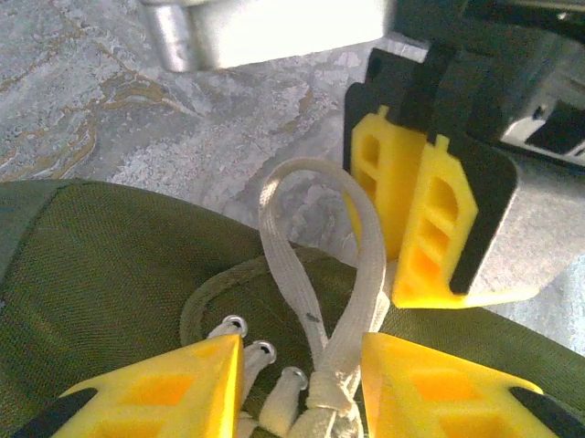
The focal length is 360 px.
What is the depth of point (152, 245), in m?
0.116
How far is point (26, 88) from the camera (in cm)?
16.8
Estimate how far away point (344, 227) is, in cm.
17.8
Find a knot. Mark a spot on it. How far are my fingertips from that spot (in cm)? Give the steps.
Where the fingertips would meet: pixel (302, 354), depth: about 9.3 cm
Knot: pixel (327, 391), depth: about 9.0 cm
Forward = object depth - fingertip depth = 9.0 - 9.3 = -0.3 cm
Right of the fingertips: about 0.6 cm
Down from the fingertips: about 0.8 cm
Distance = sqrt(forward^2 + right^2 + down^2) = sqrt((-0.3)^2 + 0.6^2 + 0.8^2) = 1.0 cm
